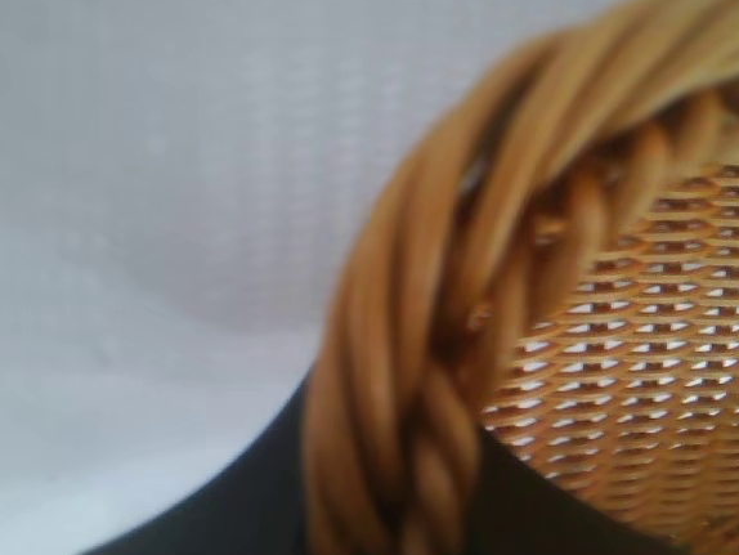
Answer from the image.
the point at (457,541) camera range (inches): 2.5
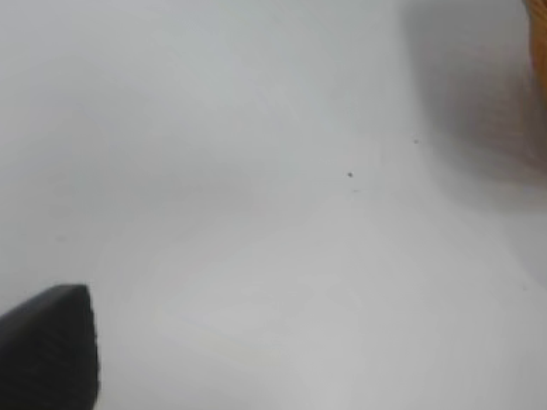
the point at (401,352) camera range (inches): 15.2
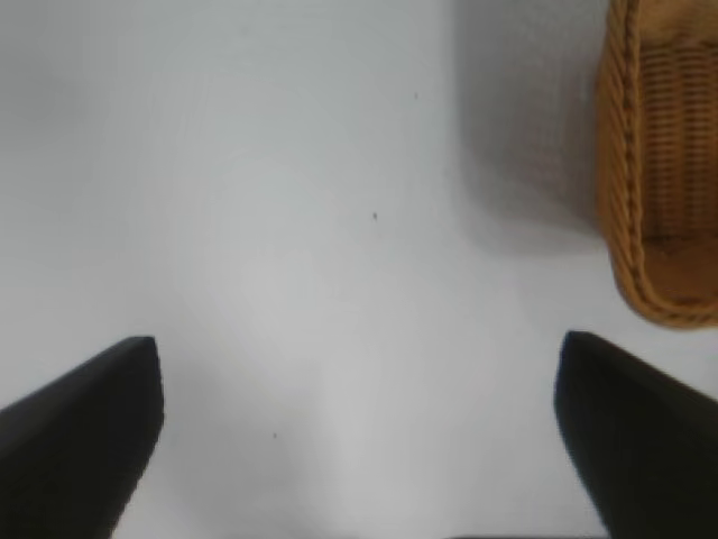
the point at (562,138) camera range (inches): 14.3
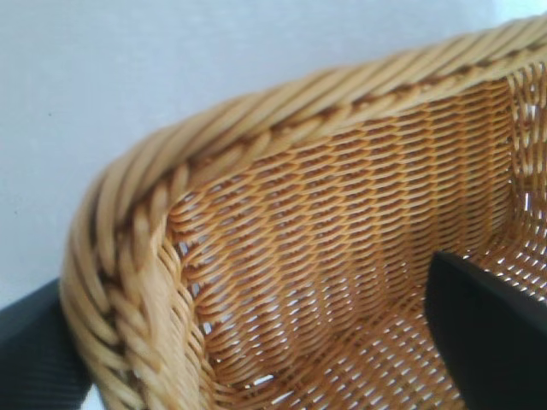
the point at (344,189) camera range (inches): 8.8
